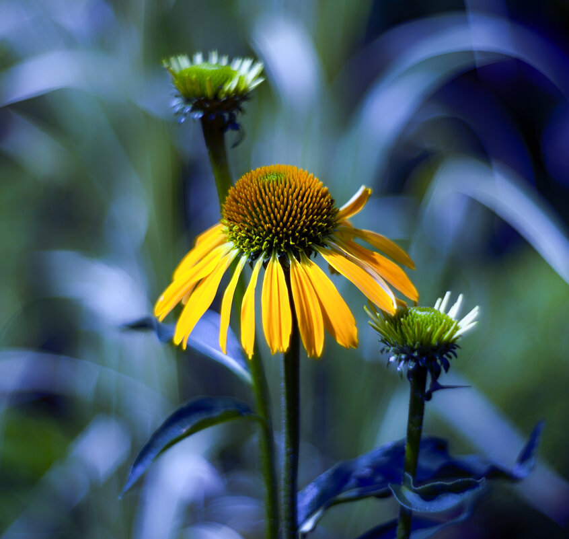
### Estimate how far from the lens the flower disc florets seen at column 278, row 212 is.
Roughly 240mm from the viewpoint.

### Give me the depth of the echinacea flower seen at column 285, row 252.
Roughly 237mm.

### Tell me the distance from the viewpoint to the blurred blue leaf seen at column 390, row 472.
249mm, roughly.

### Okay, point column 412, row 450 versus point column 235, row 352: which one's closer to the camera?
Point column 412, row 450, I think.

